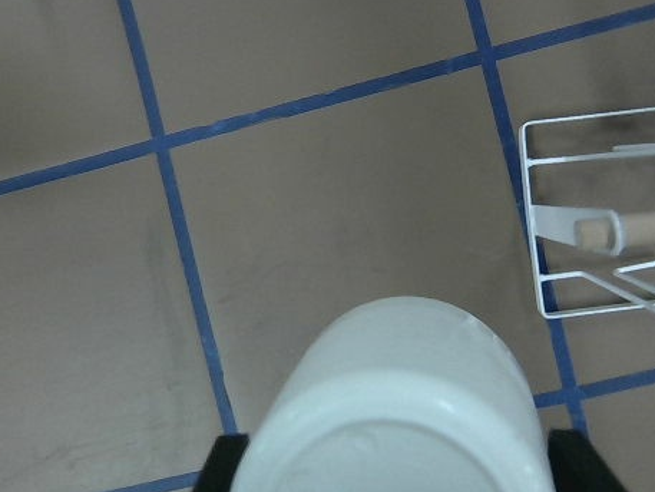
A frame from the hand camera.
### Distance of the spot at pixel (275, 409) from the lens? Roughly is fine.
5 inches

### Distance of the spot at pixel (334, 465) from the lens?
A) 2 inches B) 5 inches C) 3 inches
B)

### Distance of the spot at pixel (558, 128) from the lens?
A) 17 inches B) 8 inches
A)

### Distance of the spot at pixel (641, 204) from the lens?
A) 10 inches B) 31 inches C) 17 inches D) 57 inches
C)

